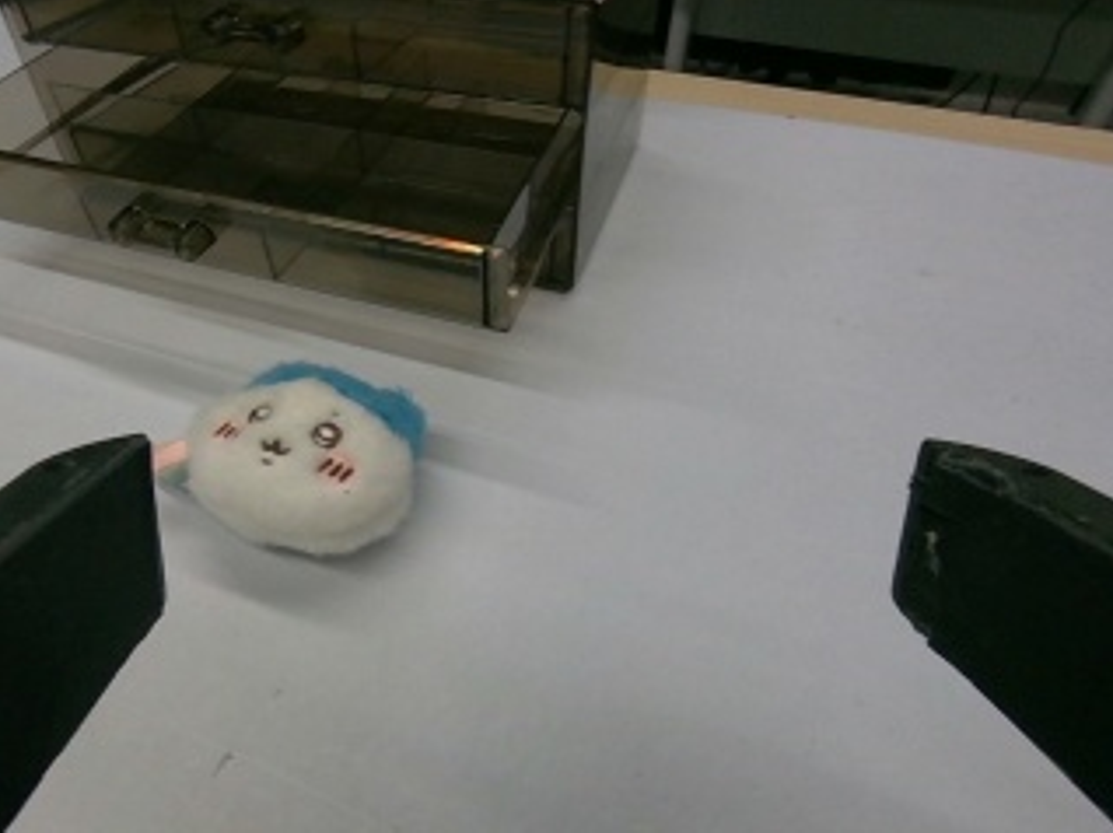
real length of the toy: 0.062 meters
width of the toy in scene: 0.044 meters
